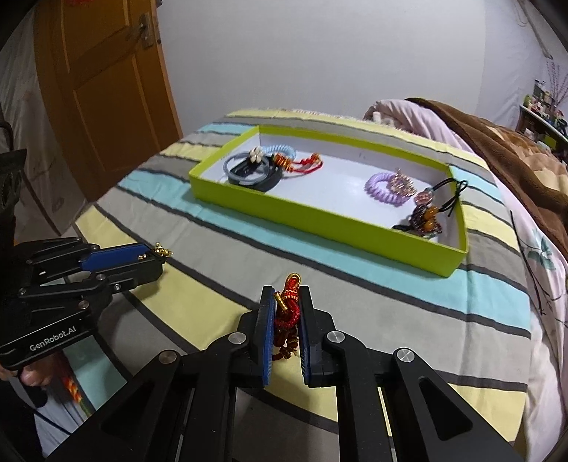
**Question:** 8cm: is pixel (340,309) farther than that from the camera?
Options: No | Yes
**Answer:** Yes

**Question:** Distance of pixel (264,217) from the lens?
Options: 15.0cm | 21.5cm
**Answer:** 21.5cm

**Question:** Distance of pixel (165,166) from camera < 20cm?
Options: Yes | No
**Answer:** No

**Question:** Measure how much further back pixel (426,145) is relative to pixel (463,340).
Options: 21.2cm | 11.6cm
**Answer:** 21.2cm

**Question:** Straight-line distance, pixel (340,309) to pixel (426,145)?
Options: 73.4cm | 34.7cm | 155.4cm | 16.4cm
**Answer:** 34.7cm

